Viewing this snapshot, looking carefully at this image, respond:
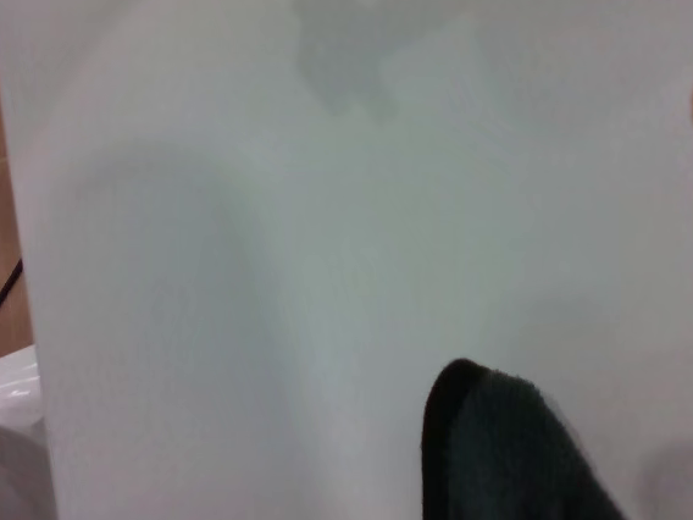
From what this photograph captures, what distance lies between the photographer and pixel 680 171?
8.84 inches

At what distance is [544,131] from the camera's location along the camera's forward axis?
0.232 m

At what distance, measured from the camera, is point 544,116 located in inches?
9.19

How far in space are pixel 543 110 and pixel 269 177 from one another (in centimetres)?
9.1

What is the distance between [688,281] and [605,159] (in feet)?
0.145

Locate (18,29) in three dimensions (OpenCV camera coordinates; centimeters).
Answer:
(-11.7, -8.2, 26.9)

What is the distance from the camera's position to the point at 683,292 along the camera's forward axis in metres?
0.216

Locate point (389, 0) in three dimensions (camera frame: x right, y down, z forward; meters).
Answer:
(0.015, -0.088, 0.251)

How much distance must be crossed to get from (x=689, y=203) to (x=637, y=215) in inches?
0.63

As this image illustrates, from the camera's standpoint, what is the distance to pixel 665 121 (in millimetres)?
228

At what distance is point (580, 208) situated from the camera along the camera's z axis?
0.226 meters

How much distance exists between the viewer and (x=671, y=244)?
0.721 feet

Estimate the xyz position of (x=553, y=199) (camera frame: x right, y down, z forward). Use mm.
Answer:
(64, -19, 228)

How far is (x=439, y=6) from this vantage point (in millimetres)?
248

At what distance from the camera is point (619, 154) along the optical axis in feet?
0.748
